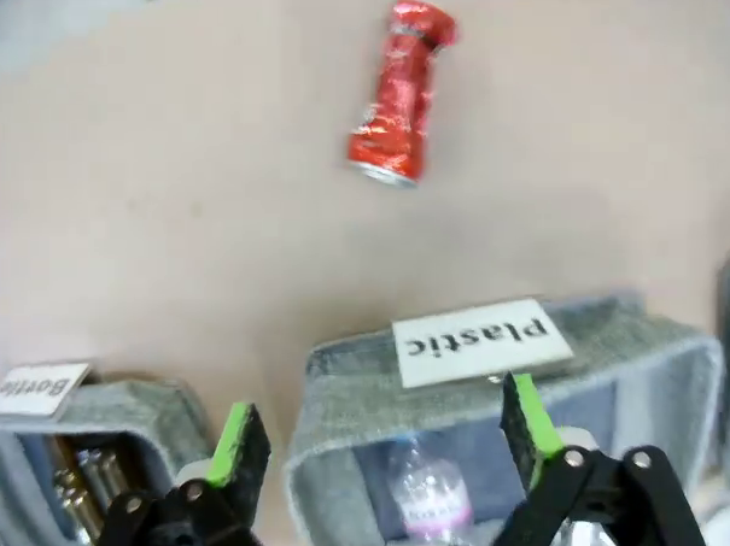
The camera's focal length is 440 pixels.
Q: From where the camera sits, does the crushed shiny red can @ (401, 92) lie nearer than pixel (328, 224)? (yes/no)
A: Yes.
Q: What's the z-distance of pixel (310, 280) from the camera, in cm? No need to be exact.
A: 32cm.
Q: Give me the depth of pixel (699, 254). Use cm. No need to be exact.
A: 32cm.
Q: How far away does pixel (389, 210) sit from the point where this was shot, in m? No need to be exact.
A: 0.32m.
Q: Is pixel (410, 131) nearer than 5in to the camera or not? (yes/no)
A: No.
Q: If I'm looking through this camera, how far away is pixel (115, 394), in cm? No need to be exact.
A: 29cm.
